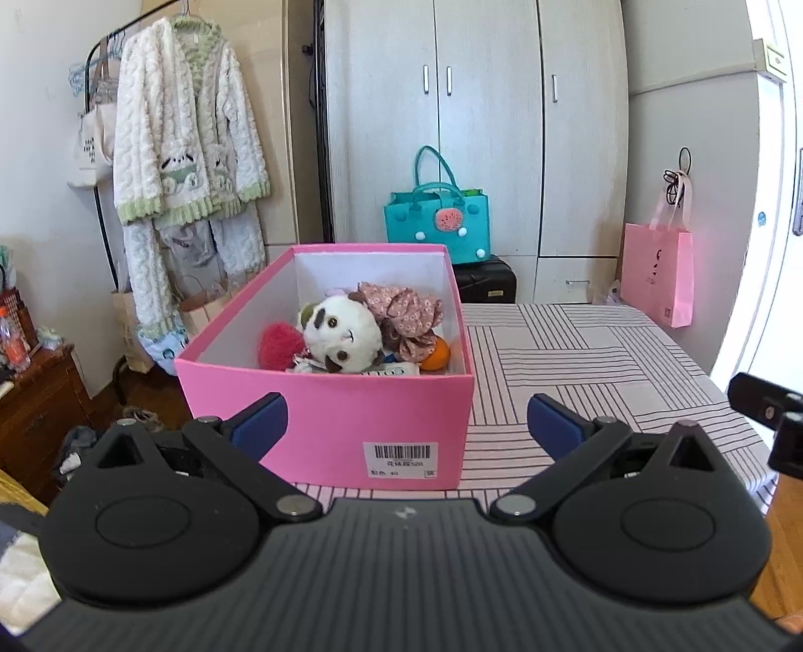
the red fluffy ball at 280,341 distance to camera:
0.38 m.
